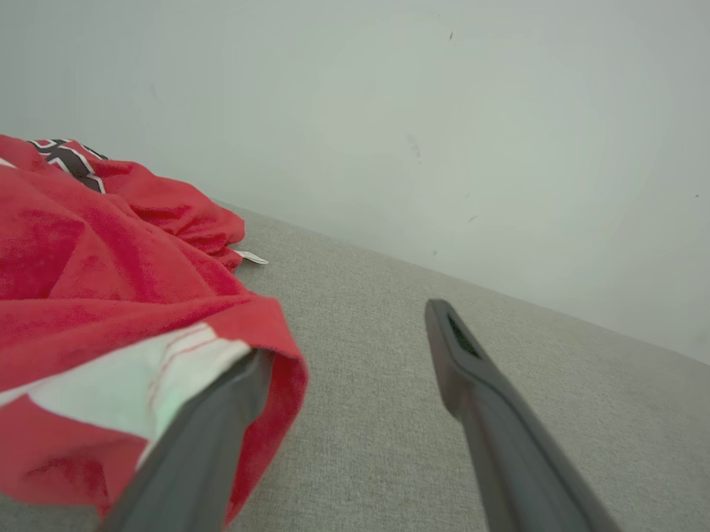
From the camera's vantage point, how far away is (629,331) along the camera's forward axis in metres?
0.864

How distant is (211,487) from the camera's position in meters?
0.062

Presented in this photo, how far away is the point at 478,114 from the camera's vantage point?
1.877ft

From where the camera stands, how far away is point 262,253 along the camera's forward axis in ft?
1.028

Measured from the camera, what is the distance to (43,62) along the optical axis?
49.8 cm

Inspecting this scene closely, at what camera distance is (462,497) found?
0.667ft

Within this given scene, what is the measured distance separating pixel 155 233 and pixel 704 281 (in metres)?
1.055

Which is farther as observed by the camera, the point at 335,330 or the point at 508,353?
the point at 508,353

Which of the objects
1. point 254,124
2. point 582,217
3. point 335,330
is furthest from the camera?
point 582,217

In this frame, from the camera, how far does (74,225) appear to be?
154 millimetres

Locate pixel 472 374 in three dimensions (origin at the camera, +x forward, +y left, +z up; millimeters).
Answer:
(77, -24, -22)

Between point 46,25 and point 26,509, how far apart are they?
63.5 cm

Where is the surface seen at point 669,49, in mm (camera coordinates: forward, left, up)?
(532, -479, 329)

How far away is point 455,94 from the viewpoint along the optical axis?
553mm

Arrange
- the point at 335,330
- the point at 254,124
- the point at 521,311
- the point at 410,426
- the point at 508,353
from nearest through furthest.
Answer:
the point at 410,426, the point at 335,330, the point at 508,353, the point at 521,311, the point at 254,124

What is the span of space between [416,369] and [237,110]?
0.481 m

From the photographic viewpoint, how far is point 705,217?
2.292ft

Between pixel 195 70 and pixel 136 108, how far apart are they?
116 mm

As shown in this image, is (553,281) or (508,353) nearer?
(508,353)

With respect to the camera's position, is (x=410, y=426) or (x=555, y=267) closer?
(x=410, y=426)

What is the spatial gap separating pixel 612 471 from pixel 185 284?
31.6cm

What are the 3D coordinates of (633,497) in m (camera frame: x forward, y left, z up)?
(0.251, -0.193, -0.161)

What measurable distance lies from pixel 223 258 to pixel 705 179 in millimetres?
849
